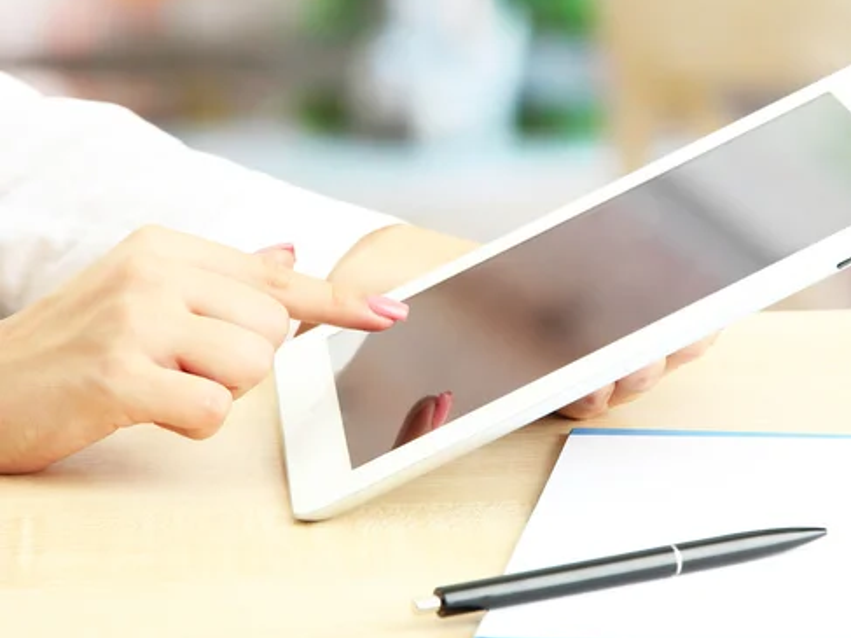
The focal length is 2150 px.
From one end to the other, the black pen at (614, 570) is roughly 12 centimeters.
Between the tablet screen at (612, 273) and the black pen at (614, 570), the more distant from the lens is the tablet screen.
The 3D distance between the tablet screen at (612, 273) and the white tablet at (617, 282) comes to 1 centimeter.
